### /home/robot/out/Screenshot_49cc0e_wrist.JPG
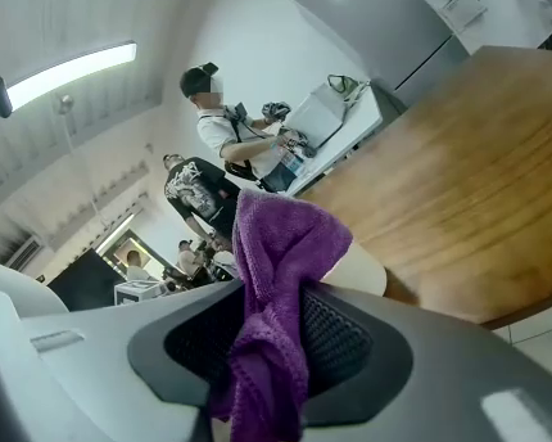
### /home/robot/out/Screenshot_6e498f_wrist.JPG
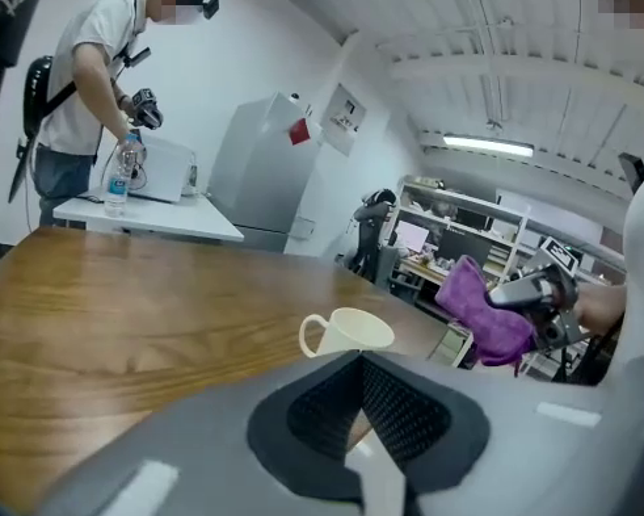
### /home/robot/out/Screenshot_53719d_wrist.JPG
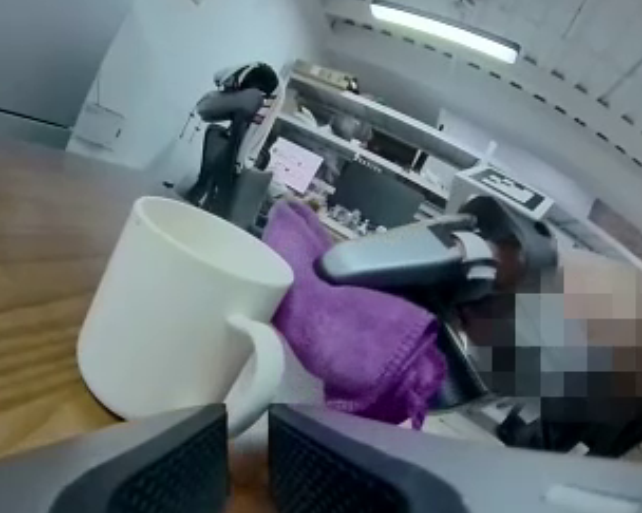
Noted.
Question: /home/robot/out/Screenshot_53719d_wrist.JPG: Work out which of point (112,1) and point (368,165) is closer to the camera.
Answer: point (112,1)

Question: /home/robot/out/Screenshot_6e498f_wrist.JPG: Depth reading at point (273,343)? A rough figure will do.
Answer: 0.3 m

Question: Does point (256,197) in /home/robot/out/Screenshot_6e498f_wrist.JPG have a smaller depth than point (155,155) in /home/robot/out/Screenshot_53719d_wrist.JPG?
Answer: yep

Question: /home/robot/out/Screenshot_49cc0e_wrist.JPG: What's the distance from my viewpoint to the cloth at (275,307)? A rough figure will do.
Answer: 0.1 m

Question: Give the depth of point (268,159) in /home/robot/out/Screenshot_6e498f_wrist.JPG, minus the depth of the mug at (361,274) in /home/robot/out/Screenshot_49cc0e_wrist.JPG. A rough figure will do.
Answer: 1.0 m

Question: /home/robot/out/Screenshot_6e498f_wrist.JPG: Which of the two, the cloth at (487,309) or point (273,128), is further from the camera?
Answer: point (273,128)

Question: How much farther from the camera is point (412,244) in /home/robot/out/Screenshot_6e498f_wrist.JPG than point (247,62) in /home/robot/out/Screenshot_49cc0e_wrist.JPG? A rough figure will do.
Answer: 1.1 m

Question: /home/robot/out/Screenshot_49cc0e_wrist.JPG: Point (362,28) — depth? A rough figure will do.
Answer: 0.7 m

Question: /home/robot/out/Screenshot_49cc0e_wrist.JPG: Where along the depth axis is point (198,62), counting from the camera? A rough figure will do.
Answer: 1.8 m

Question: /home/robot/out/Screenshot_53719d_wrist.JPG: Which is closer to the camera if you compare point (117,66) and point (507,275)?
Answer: point (507,275)

